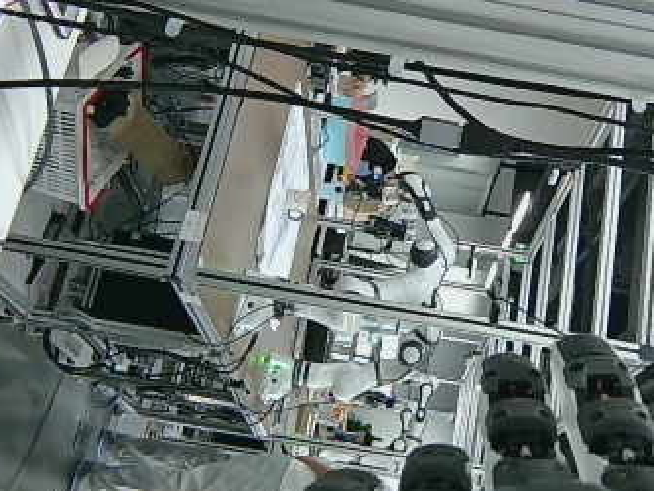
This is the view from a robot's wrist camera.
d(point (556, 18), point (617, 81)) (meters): 0.051
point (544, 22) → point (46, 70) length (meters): 0.783
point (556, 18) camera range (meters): 0.512
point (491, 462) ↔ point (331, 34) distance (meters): 0.370
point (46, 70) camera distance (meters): 1.143
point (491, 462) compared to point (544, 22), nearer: point (491, 462)
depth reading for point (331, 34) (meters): 0.529
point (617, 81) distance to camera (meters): 0.511
